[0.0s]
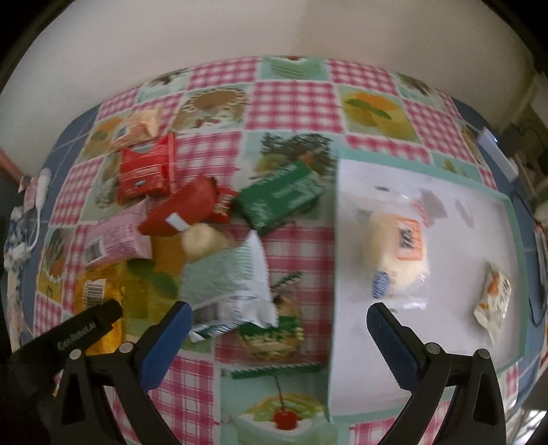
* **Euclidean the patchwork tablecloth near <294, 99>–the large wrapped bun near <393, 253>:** 24cm.
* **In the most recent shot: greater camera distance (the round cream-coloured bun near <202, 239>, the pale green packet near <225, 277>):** The round cream-coloured bun.
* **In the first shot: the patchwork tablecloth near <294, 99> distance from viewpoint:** 25cm.
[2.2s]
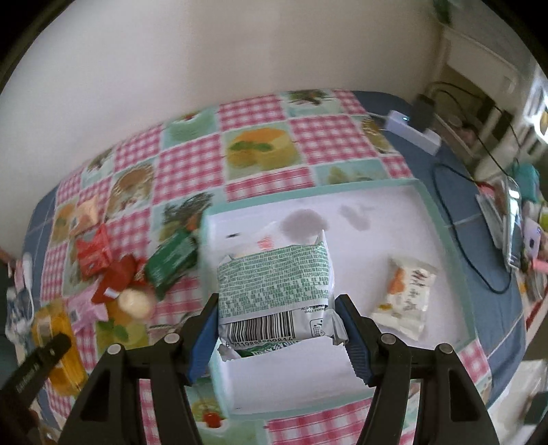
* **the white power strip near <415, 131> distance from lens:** 29cm.
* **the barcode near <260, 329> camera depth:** 9cm.
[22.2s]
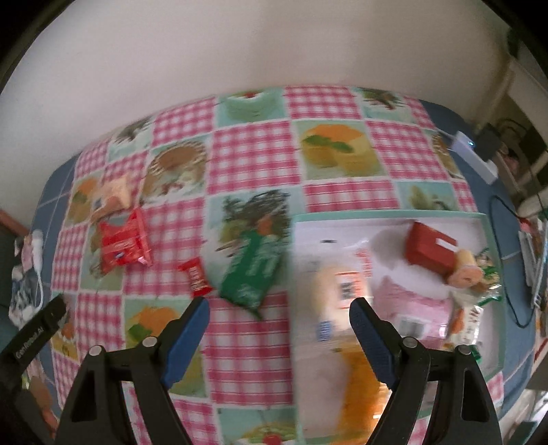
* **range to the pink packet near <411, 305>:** 15cm.
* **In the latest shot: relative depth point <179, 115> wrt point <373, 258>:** 9cm.
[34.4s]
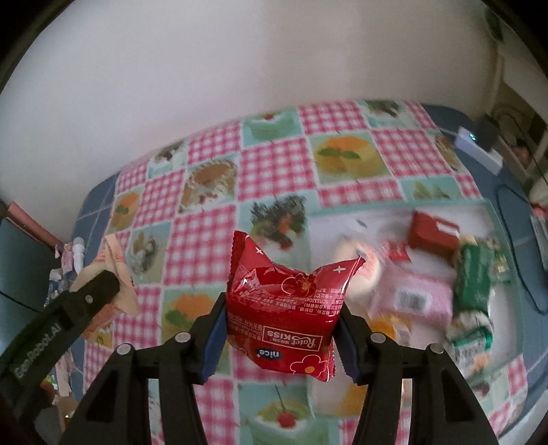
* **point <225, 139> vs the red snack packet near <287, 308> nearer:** The red snack packet near <287, 308>.
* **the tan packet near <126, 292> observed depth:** 12cm.
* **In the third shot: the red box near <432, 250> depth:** 18cm.
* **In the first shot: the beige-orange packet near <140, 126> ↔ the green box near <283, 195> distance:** 23cm.
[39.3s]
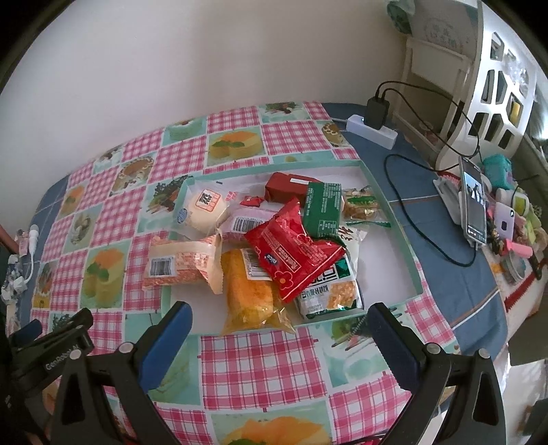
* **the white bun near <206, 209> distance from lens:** 24cm.
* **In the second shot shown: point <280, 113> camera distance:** 34cm.
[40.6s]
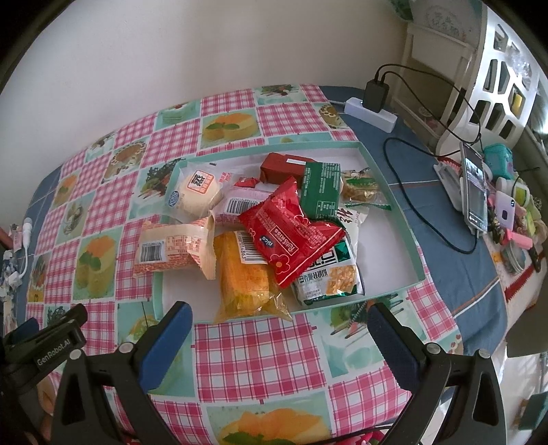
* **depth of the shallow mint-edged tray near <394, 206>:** 24cm.
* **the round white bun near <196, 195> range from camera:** 23cm.
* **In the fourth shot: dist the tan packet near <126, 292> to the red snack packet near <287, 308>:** 11cm.
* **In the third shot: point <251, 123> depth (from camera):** 29cm.
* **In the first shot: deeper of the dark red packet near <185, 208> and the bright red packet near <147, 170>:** The bright red packet.
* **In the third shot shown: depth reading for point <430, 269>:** 19cm.
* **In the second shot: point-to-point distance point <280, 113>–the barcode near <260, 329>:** 37cm.
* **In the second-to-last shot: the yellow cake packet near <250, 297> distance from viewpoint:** 17cm.
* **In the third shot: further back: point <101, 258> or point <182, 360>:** Point <101, 258>.
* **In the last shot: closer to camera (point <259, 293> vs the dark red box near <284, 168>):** Point <259, 293>.
